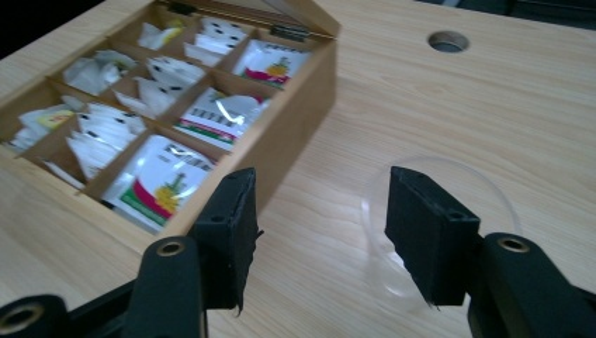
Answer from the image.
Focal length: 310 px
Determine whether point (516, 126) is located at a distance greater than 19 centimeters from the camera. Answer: yes
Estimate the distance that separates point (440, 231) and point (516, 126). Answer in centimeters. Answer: 29.0 centimeters
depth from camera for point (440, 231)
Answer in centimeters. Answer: 7.1 centimeters
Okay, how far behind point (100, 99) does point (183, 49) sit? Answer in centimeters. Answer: 5.1 centimeters
